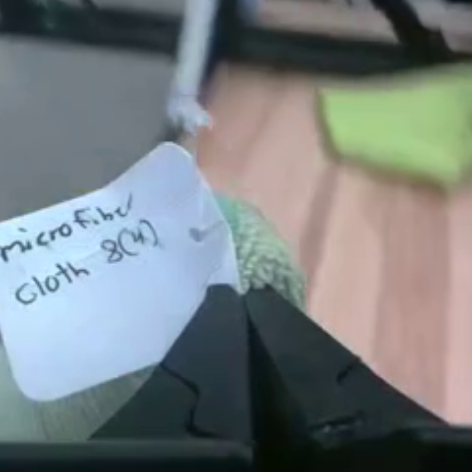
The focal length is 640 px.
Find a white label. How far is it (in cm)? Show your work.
Location: (101, 266)
Edges: (0, 330), (225, 222)
Size in the image = √((225 - 0)² + (330 - 222)²) = 250 px
Physical size ≈ 5.0 cm
Depth = focal length × physical size / size in the image = 640 × 5.0 / 250 = 12.8 cm
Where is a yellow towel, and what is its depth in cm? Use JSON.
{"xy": [425, 126], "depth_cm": 54.4}
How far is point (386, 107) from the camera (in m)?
0.57
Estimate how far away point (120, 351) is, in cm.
12.4
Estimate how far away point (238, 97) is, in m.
0.63
